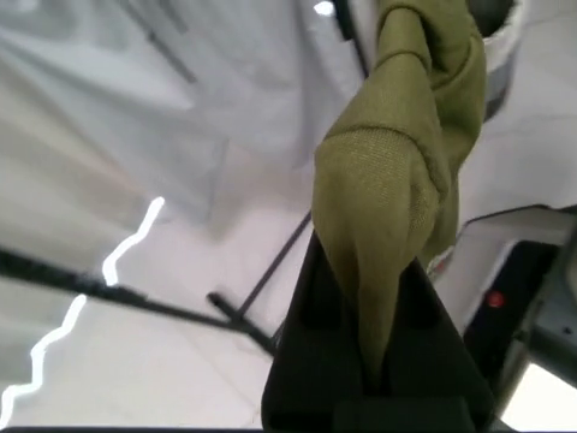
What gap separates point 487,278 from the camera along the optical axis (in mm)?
744

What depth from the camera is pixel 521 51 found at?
3.904ft

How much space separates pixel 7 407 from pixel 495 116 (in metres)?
1.875

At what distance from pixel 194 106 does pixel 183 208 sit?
36.3cm

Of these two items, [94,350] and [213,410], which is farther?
[94,350]

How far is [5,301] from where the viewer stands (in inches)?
49.69

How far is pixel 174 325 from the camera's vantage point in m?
1.296

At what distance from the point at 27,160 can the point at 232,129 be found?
75.0 cm

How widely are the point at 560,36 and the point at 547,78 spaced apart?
169 millimetres

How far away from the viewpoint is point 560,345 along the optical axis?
29.3cm

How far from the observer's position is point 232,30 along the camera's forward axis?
0.540m

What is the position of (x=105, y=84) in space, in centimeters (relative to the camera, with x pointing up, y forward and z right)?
(20.4, 62.4, -28.2)

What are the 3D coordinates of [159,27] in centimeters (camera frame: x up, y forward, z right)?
(25.3, 53.3, -17.1)

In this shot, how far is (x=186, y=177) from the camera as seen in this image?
898mm

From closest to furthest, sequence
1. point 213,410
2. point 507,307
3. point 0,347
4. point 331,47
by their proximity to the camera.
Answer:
point 331,47, point 507,307, point 213,410, point 0,347

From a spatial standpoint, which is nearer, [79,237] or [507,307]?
[507,307]

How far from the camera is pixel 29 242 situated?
125.5 cm

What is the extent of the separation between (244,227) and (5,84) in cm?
74.7

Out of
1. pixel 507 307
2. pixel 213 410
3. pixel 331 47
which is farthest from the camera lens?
pixel 213 410

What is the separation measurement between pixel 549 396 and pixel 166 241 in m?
1.344

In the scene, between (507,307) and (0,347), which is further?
(0,347)

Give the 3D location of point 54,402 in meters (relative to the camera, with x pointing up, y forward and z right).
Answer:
(-0.621, 1.351, -0.778)

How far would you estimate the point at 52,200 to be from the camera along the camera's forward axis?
123.8cm
